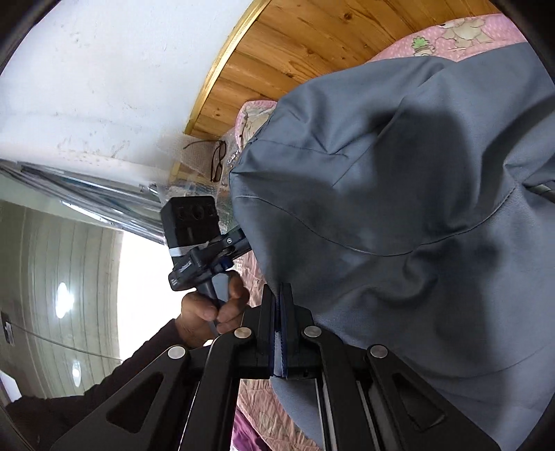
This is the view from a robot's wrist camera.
1. Order pixel (x=194, y=326) and pixel (x=131, y=117) by distance to the camera: which is closest?
Pixel (x=194, y=326)
2. Distance to pixel (x=214, y=133) exceeds distance to pixel (x=230, y=58) by how much (centimeters)?
26 cm
3. what is distance of pixel (x=287, y=311) to the camera
(Unit: centimeters)
10 cm
